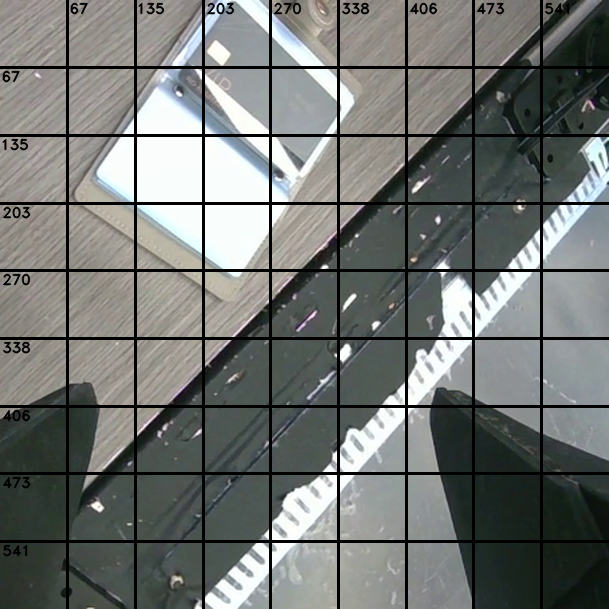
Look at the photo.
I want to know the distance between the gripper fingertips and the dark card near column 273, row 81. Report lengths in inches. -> Around 9 in.
